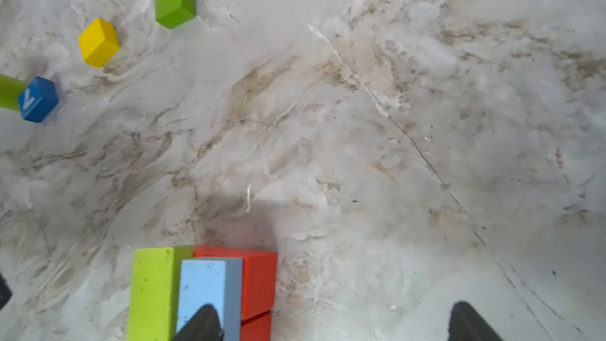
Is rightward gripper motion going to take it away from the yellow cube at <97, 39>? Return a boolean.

True

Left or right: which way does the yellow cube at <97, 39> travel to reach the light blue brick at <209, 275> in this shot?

right

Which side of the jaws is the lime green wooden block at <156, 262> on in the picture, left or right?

left

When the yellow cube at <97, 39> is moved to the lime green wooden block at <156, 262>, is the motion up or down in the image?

down

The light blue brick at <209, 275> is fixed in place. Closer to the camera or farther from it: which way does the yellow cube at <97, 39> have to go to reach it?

closer

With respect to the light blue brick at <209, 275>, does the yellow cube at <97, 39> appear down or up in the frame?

up

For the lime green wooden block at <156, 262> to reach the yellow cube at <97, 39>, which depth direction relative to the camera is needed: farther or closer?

farther

